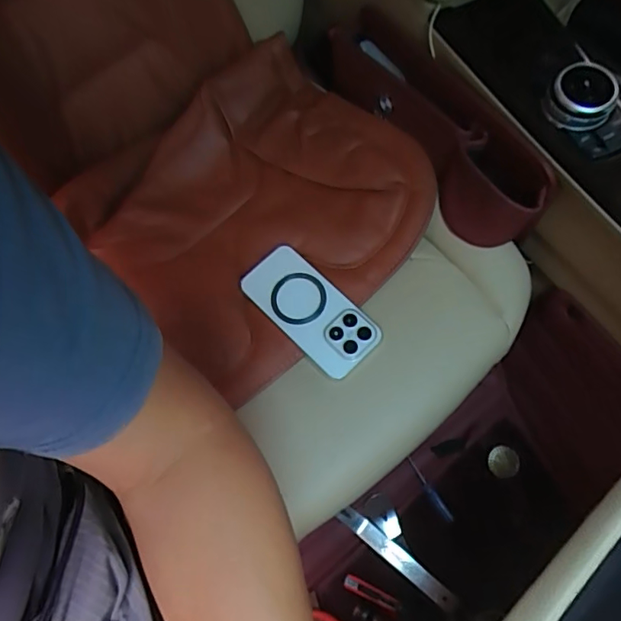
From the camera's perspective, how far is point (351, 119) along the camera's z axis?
2.088 ft

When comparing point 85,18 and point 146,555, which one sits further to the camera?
point 85,18

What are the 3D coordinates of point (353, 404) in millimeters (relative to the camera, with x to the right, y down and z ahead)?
(42, 92, 505)

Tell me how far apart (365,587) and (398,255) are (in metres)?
0.405

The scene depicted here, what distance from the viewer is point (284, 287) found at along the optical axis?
54.5 cm

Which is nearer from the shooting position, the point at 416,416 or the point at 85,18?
the point at 416,416

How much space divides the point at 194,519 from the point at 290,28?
600 millimetres

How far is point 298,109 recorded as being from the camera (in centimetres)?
67.7

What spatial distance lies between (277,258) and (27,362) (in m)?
0.373

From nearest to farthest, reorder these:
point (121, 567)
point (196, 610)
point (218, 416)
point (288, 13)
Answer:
point (196, 610) < point (218, 416) < point (121, 567) < point (288, 13)

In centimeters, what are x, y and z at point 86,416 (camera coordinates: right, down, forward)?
(-10.0, 4.7, 23.2)

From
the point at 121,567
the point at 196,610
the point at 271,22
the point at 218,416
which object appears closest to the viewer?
the point at 196,610

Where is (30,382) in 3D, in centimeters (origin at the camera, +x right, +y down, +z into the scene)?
(-11.4, 2.9, 21.1)

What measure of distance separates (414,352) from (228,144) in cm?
36.2

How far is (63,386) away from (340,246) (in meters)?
0.400

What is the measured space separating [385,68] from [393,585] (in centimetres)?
62.5

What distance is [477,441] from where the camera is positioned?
0.688m

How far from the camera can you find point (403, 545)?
652 mm

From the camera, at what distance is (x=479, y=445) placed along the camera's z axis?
0.687m

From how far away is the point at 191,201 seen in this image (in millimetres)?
654

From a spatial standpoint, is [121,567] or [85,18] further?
[85,18]

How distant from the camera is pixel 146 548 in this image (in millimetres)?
264

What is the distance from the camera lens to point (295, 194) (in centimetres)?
62.9
